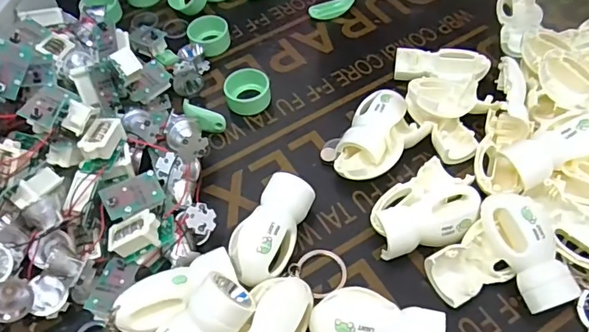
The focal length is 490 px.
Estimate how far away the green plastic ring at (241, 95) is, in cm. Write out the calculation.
Endpoints: (223, 91), (270, 91)
Real size ≈ 3.5 cm
Size in pixels = 270 − 223 = 47 px
Distance from the camera = focal length × real size ÷ size in pixels = 490 × 3.5 ÷ 47 = 36.5 cm
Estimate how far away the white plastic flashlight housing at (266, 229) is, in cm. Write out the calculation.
Endpoints: (295, 175), (241, 283)
Real size ≈ 7.1 cm
Size in pixels = √((295 − 241)² + (283 − 175)²) = 121 px
Distance from the camera = focal length × real size ÷ size in pixels = 490 × 7.1 ÷ 121 = 28.8 cm
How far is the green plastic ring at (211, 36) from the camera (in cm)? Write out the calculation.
Endpoints: (186, 35), (230, 35)
Real size ≈ 3.6 cm
Size in pixels = 230 − 186 = 44 px
Distance from the camera = focal length × real size ÷ size in pixels = 490 × 3.6 ÷ 44 = 40.1 cm
